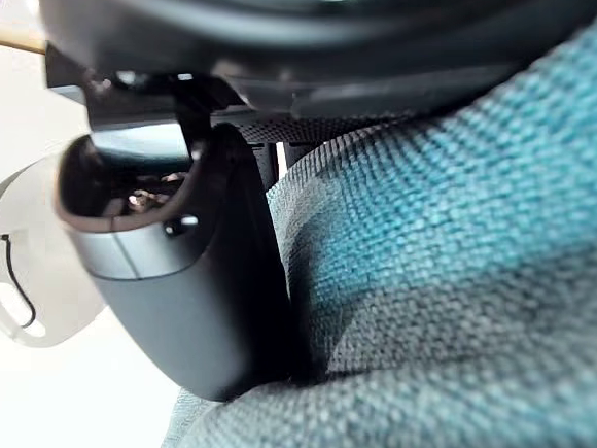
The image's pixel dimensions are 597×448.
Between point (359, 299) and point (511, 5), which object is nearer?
point (511, 5)

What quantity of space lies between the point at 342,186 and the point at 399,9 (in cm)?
3.4

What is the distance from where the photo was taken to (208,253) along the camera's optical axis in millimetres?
57

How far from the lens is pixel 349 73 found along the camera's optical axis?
2.00 inches

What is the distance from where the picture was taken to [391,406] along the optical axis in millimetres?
49

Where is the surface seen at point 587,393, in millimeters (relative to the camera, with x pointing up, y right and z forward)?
(-20, 35, 35)

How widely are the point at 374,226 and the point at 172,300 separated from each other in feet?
0.136

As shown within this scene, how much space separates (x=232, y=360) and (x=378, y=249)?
0.040 metres

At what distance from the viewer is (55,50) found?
5.8 cm

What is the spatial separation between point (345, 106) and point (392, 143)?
0.042 feet

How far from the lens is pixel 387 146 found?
0.063 metres

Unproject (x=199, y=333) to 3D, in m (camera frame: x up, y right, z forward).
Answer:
(-0.022, -0.020, 0.064)

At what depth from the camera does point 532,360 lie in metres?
0.040

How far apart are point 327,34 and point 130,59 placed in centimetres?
3.1

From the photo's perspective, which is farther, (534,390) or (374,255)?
(374,255)

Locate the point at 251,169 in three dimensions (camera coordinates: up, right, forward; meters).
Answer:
(0.012, -0.010, 0.067)

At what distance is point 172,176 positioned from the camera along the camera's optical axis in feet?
0.203

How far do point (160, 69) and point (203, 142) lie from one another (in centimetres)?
1.4

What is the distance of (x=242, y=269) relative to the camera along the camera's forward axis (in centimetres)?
6.4

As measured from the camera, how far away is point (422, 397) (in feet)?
0.155
